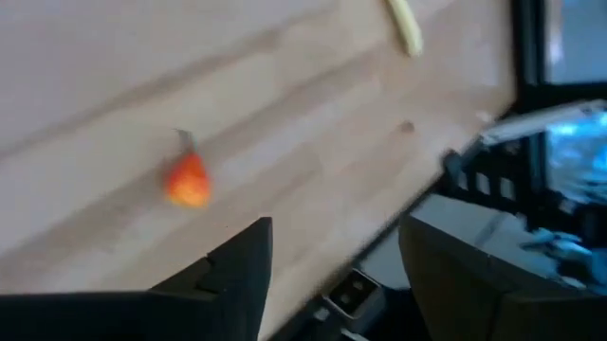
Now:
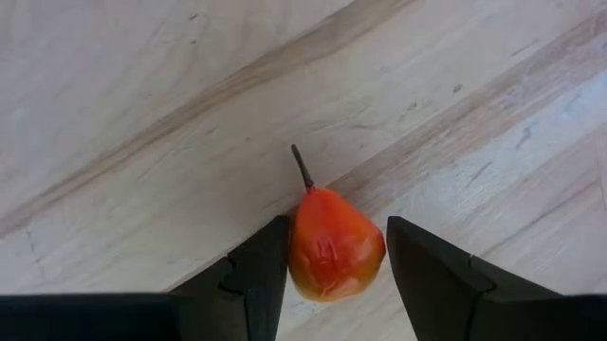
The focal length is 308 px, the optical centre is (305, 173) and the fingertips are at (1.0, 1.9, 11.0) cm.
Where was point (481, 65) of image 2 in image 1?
[241, 107]
